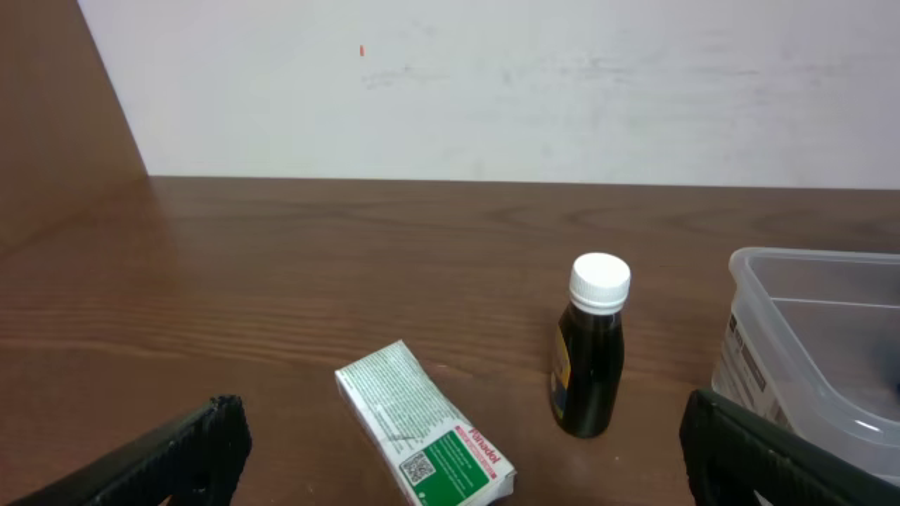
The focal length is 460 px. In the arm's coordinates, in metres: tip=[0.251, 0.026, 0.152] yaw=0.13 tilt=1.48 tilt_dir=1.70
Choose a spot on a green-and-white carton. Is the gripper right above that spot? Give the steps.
Green-and-white carton: pixel (452, 471)
Spot straight below the gripper: below the image
Offset right in the image ≈ -0.001 m
Offset up in the image ≈ 0.075 m
Image right, in the arm's axes = (cos(yaw), sin(yaw)) = (cos(0.13), sin(0.13)) = (0.992, 0.130)
Image up, in the arm's axes = (-sin(yaw), cos(yaw)) = (-0.130, 0.992)
Move = offset right × image right + offset up × image up = -0.001 × (0.992, 0.130) + 0.075 × (-0.130, 0.992) = (-0.011, 0.074) m
Goal = tip + move = (0.251, 0.026) + (-0.011, 0.074) = (0.240, 0.100) m
Length of the move = √((-0.011)² + 0.074²) = 0.075 m
Lined up (within 0.02 m)? 0.075 ≥ 0.02, so no
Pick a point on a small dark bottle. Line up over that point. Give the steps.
Small dark bottle: pixel (588, 345)
Spot straight below the gripper: below the image
Offset right in the image ≈ 0.071 m
Offset up in the image ≈ 0.119 m
Image right, in the arm's axes = (cos(yaw), sin(yaw)) = (cos(0.13), sin(0.13)) = (0.992, 0.130)
Image up, in the arm's axes = (-sin(yaw), cos(yaw)) = (-0.130, 0.992)
Move = offset right × image right + offset up × image up = 0.071 × (0.992, 0.130) + 0.119 × (-0.130, 0.992) = (0.055, 0.127) m
Goal = tip + move = (0.251, 0.026) + (0.055, 0.127) = (0.306, 0.153) m
Length of the move = √(0.055² + 0.127²) = 0.138 m
Lined up before moving (within 0.02 m)? 0.138 ≥ 0.02, so no
